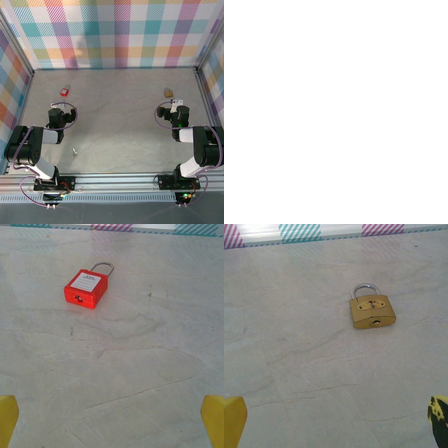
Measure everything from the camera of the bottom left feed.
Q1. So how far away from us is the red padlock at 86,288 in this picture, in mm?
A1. 211 mm.

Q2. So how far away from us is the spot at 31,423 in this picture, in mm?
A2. 138 mm.

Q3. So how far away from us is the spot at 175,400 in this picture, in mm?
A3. 154 mm.

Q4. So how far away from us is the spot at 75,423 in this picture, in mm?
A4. 140 mm.

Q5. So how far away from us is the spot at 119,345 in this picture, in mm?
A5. 188 mm.

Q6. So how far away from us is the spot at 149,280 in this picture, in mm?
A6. 262 mm.

